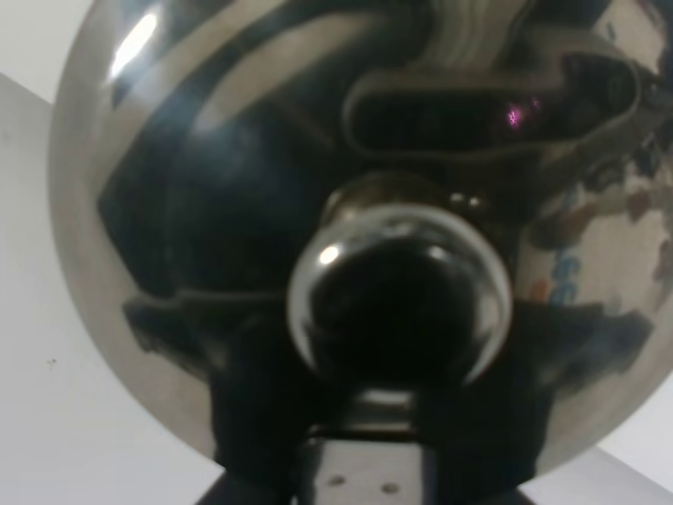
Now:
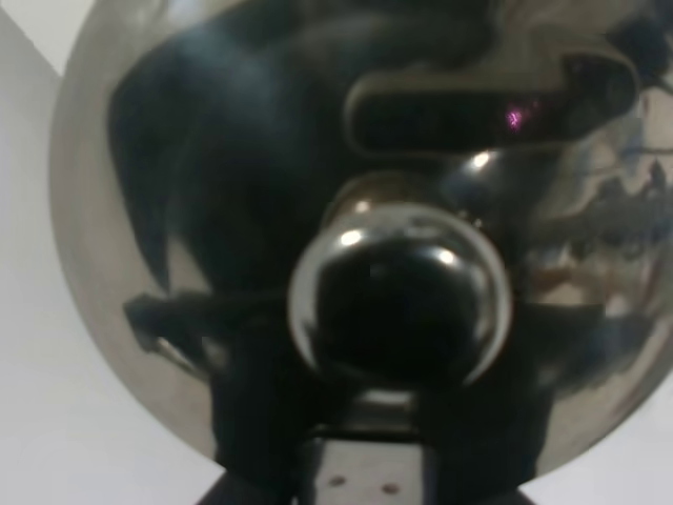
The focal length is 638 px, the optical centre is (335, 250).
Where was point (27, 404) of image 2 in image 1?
[153, 432]
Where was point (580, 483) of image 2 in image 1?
out of view
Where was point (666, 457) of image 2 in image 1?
out of view
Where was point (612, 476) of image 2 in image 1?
out of view
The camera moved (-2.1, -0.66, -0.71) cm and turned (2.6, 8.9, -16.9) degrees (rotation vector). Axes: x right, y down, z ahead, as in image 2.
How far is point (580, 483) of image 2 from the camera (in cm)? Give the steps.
Same point in image 1: out of view, so can't triangulate
Depth by eye ~ 36.9 cm
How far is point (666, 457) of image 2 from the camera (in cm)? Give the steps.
Same point in image 1: out of view, so can't triangulate
Depth by eye ~ 31.2 cm
